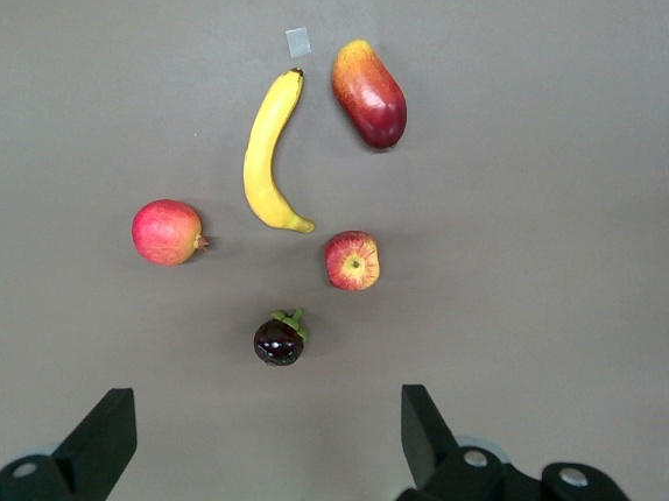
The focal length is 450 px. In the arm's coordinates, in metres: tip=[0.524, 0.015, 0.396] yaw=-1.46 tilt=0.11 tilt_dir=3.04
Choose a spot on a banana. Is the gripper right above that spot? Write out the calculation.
Banana: pixel (268, 204)
Spot straight below the gripper: (299, 211)
Offset right in the image ≈ -0.035 m
Offset up in the image ≈ 0.015 m
Image right, in the arm's axes = (cos(yaw), sin(yaw)) = (cos(-1.46), sin(-1.46)) = (0.111, -0.994)
Image up, in the arm's axes = (-sin(yaw), cos(yaw)) = (0.994, 0.111)
Move = offset right × image right + offset up × image up = -0.035 × (0.111, -0.994) + 0.015 × (0.994, 0.111) = (0.011, 0.036) m
New position = tip + move = (0.524, 0.015) + (0.011, 0.036) = (0.535, 0.051) m
Length of the move = √(0.011² + 0.036²) = 0.038 m
Lined up (within 0.02 m)? 0.038 ≥ 0.02, so no
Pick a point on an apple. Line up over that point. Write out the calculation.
Apple: pixel (351, 251)
Spot straight below the gripper: (299, 211)
Offset right in the image ≈ 0.059 m
Offset up in the image ≈ -0.036 m
Image right, in the arm's axes = (cos(yaw), sin(yaw)) = (cos(-1.46), sin(-1.46)) = (0.111, -0.994)
Image up, in the arm's axes = (-sin(yaw), cos(yaw)) = (0.994, 0.111)
Move = offset right × image right + offset up × image up = 0.059 × (0.111, -0.994) + (-0.036) × (0.994, 0.111) = (-0.029, -0.063) m
New position = tip + move = (0.524, 0.015) + (-0.029, -0.063) = (0.495, -0.048) m
Length of the move = √((-0.029)² + (-0.063)²) = 0.069 m
Lined up to begin with (within 0.02 m)? 0.069 ≥ 0.02, so no
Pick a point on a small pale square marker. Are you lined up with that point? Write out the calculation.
Small pale square marker: pixel (300, 47)
Spot straight below the gripper: (299, 211)
Offset right in the image ≈ 0.004 m
Offset up in the image ≈ 0.194 m
Image right, in the arm's axes = (cos(yaw), sin(yaw)) = (cos(-1.46), sin(-1.46)) = (0.111, -0.994)
Image up, in the arm's axes = (-sin(yaw), cos(yaw)) = (0.994, 0.111)
Move = offset right × image right + offset up × image up = 0.004 × (0.111, -0.994) + 0.194 × (0.994, 0.111) = (0.193, 0.018) m
New position = tip + move = (0.524, 0.015) + (0.193, 0.018) = (0.717, 0.033) m
Length of the move = √(0.193² + 0.018²) = 0.194 m
Lined up (within 0.02 m)? 0.194 ≥ 0.02, so no
